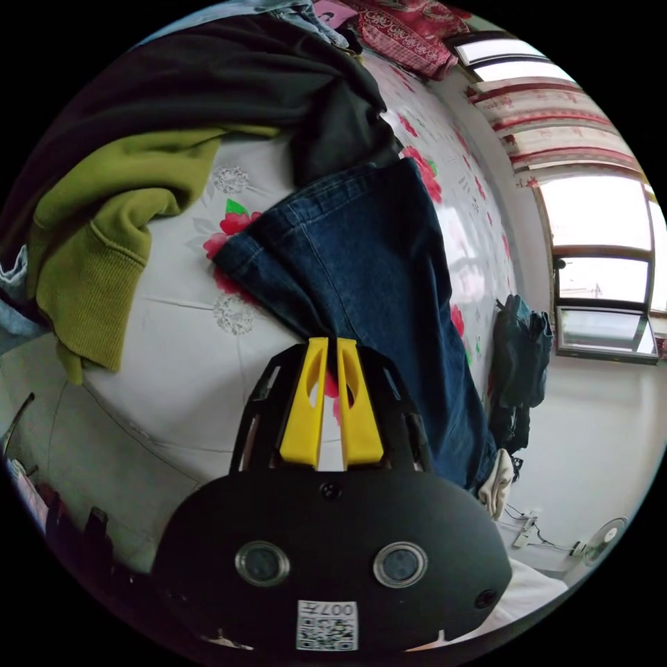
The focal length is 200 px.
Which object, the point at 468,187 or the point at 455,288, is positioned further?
the point at 468,187

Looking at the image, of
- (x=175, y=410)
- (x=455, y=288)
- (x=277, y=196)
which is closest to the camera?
(x=175, y=410)

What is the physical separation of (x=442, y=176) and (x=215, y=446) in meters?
0.643

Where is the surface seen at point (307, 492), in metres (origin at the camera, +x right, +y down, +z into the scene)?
(-0.008, 0.043, 0.045)

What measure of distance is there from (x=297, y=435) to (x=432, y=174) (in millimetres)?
518

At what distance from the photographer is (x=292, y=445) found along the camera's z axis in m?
0.063

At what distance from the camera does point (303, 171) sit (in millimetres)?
142

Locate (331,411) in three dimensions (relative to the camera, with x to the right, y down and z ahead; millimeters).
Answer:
(-3, 69, 176)

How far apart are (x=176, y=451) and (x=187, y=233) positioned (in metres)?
0.164

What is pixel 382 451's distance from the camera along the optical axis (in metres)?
0.061

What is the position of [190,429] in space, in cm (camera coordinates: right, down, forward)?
(-10.6, 6.6, 11.1)

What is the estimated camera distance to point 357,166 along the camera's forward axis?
0.163m

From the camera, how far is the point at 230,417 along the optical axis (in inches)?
5.03

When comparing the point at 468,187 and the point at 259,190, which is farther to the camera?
the point at 468,187

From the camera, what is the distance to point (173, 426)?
0.104 m

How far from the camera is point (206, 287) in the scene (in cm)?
11.7

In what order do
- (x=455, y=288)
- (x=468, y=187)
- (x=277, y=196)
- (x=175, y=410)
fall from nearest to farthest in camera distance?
1. (x=175, y=410)
2. (x=277, y=196)
3. (x=455, y=288)
4. (x=468, y=187)

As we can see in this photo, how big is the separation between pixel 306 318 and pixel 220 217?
4.26 inches

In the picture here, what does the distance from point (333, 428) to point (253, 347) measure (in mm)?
107

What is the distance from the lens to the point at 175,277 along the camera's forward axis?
0.339ft

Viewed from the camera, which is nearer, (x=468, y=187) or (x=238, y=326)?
(x=238, y=326)

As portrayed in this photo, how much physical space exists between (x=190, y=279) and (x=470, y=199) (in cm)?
78.9

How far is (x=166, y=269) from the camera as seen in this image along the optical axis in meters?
0.099
